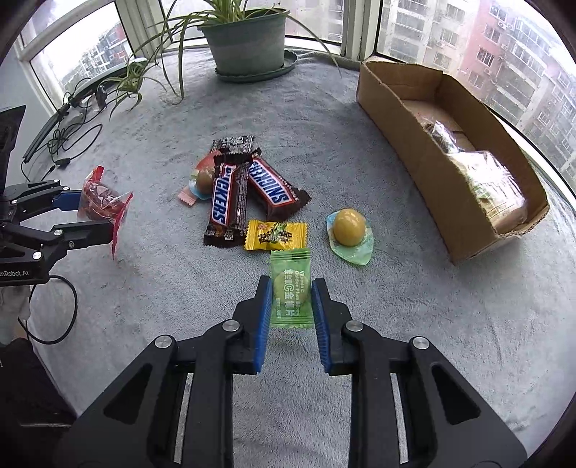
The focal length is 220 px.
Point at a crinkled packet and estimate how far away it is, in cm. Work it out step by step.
Position in the image: (262, 236)
Edges: (246, 234), (306, 238)
Span in the image = sqrt((306 - 246)^2 + (238 - 234)^2) = 60 px
Actual span: about 4.8 cm
Distance = focal length * actual span / span in the image = 220 * 4.8 / 60 = 17.6 cm
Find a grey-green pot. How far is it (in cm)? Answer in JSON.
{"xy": [248, 46], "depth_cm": 24.3}
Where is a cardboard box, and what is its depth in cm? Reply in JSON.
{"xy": [414, 85], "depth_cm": 24.2}
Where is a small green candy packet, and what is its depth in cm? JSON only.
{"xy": [288, 265], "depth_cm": 12.4}
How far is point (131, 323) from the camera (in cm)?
15.0
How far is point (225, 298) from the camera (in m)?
0.161
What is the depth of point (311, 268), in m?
0.168
